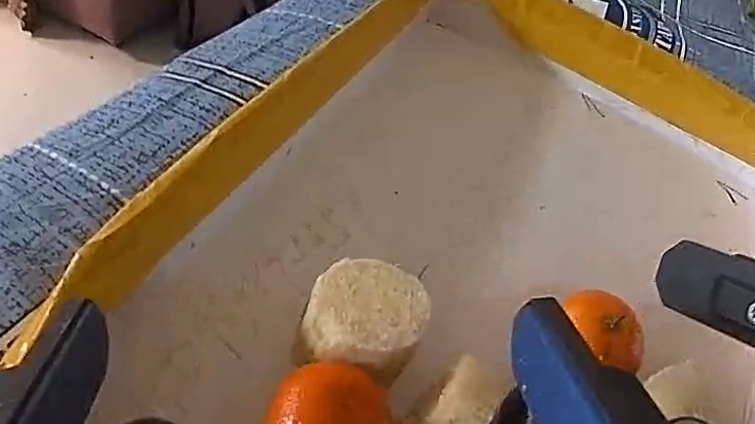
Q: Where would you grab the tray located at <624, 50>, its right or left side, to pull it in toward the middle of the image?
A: Left.
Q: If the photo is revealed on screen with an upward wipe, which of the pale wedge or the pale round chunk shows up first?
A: The pale wedge.
